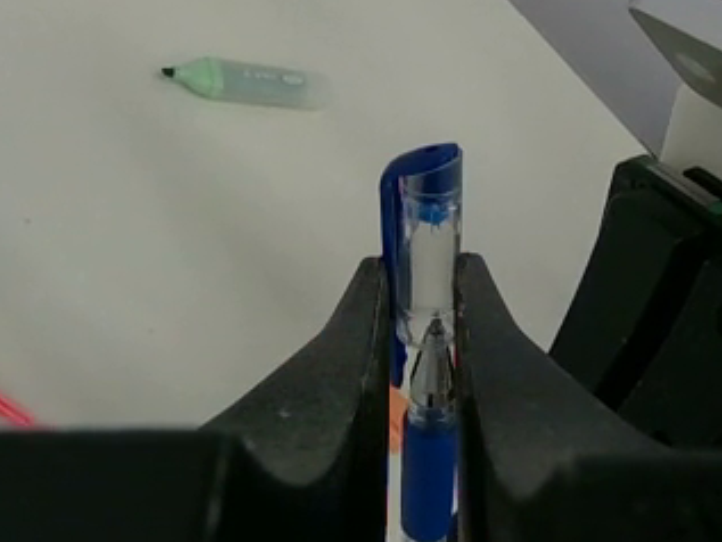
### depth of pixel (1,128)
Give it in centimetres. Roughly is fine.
42

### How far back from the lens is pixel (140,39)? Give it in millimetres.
482

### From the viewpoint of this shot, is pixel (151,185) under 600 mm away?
yes

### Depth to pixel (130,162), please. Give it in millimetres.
446

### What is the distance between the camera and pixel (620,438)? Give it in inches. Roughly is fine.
3

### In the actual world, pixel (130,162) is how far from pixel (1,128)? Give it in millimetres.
61

